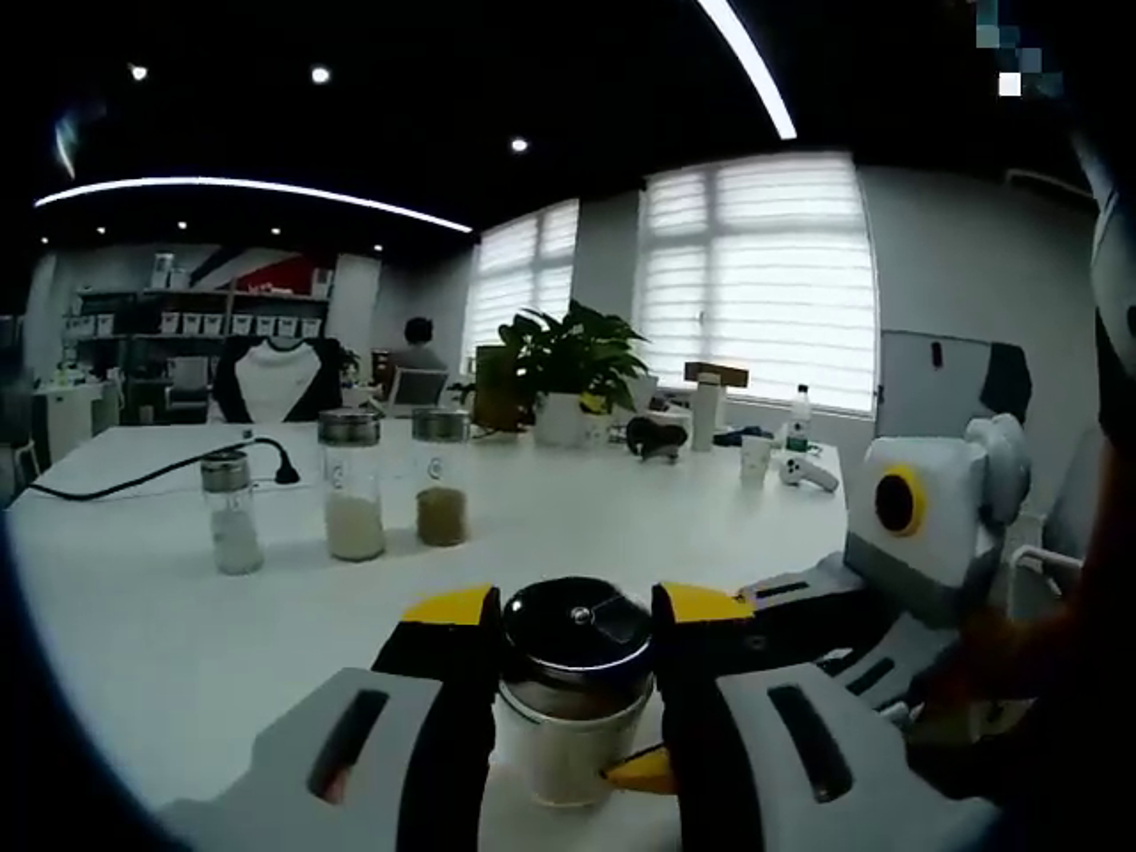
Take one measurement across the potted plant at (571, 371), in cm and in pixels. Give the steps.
Real span ≈ 30.0 cm
Edge pixels: (518, 386), (632, 354)
Apparent span = sqrt((632 - 518)^2 + (386 - 354)^2) = 118 px
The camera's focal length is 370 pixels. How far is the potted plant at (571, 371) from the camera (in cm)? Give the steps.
Depth = focal length * real span / apparent span = 370 * 30.0 / 118 = 94.1 cm
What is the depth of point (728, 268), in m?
2.18
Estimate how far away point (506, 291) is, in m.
3.70
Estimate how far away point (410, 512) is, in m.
0.38
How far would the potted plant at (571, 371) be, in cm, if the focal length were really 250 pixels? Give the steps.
Depth = focal length * real span / apparent span = 250 * 30.0 / 118 = 63.6 cm
